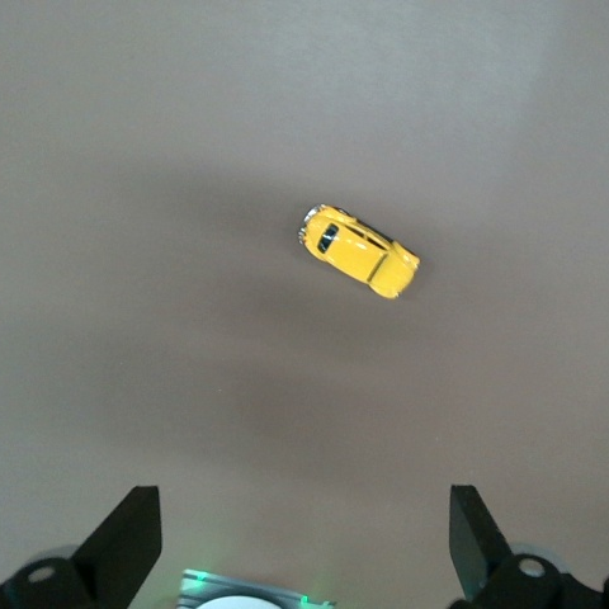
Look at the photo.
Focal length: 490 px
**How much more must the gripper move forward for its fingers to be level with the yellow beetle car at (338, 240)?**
To be level with the yellow beetle car at (338, 240), the gripper must still advance 26.1 centimetres.

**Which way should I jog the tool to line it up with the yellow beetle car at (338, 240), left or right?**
With the gripper as reference, the yellow beetle car at (338, 240) sits to the right.

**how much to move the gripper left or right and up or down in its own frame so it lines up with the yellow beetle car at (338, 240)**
The alignment correction needed for the yellow beetle car at (338, 240) in the gripper's frame is 1.0 centimetres to the right and 9.8 centimetres up.

